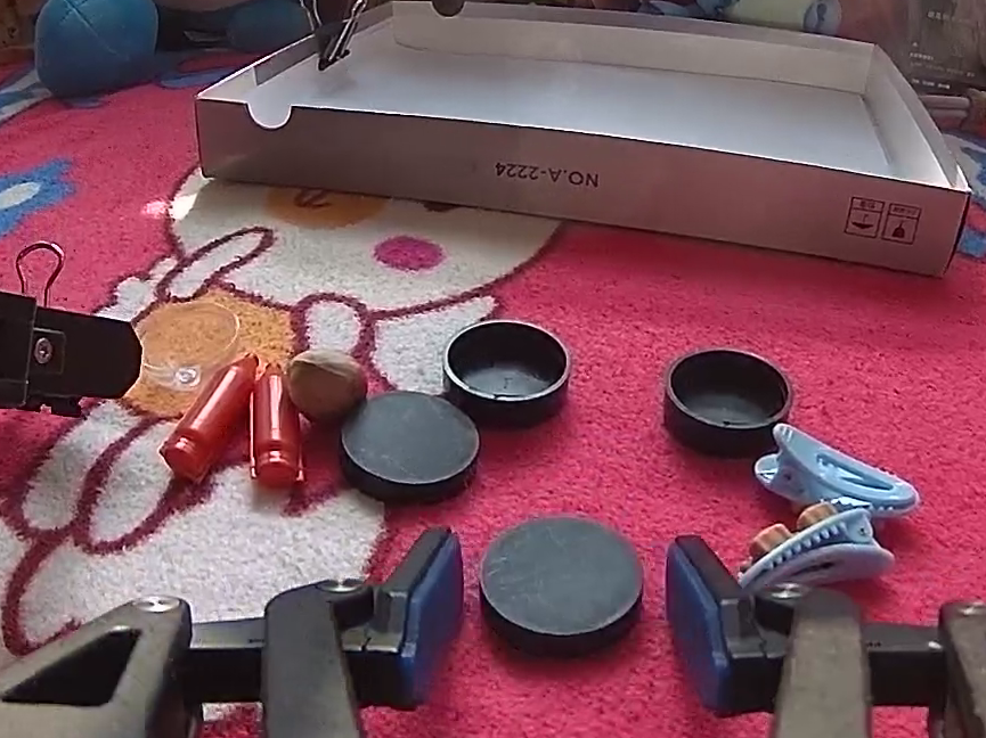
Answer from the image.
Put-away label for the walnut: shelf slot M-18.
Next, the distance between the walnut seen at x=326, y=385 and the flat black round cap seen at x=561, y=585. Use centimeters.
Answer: 8.1 cm
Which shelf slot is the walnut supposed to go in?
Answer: The walnut is supposed to go in shelf slot M-18.
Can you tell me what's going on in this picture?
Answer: A gripper is poised over a bright pink patterned rug scattered with small items such as round black caps, blue clips and red bullet-shaped pieces, with a shallow open box behind them.
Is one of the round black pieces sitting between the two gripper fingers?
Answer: Yes, a round black piece is sitting between the gripper fingers.
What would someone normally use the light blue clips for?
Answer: Holding hair in place
